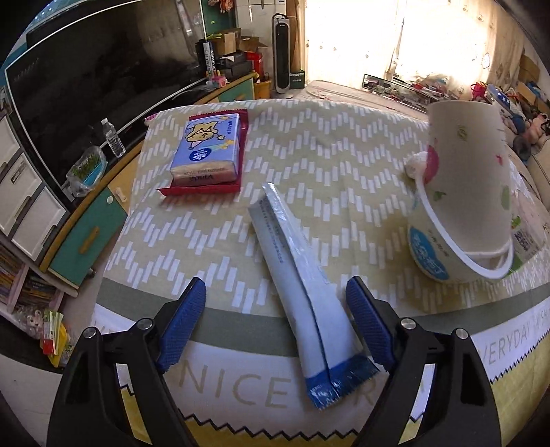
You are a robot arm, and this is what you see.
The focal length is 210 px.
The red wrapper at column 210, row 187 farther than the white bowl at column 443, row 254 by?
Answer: about 0.068 m
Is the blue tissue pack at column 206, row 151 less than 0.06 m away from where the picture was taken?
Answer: no
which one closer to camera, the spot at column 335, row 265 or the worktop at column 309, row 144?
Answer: the spot at column 335, row 265
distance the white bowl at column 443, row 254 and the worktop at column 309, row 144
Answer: about 0.146 m
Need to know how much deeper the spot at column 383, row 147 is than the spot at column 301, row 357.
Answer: about 0.095 m
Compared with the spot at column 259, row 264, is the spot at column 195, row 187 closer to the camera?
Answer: no
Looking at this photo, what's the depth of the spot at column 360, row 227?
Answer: about 0.138 m
